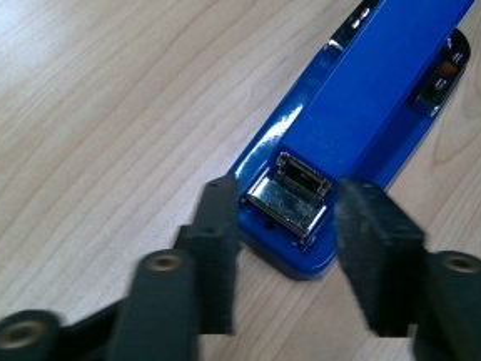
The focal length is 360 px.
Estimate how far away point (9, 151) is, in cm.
14.0
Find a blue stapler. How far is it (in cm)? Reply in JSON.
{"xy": [346, 126], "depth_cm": 10.9}
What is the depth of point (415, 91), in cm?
14.5
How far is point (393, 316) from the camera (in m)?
0.08
